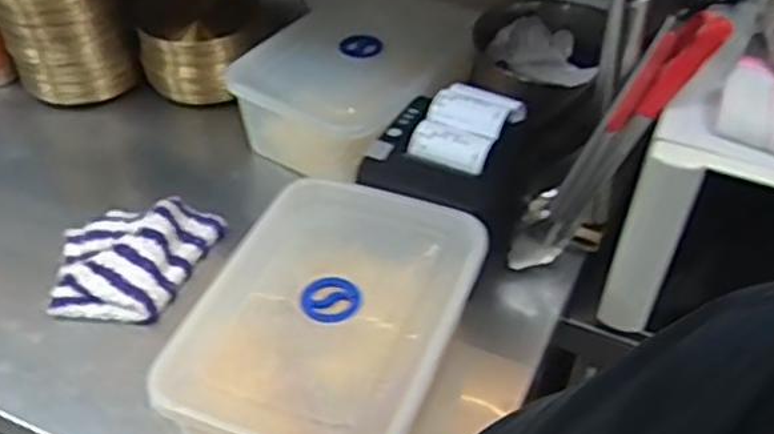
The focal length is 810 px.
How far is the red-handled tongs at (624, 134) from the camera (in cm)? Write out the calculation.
Opposite edges: (711, 11), (510, 269)
Actual size ~ 33.1 cm
Size in pixels = sqrt((711 - 510)**2 + (269 - 11)**2) = 327 px
Distance = focal length * actual size / size in pixels = 810 * 33.1 / 327 = 82.0 cm
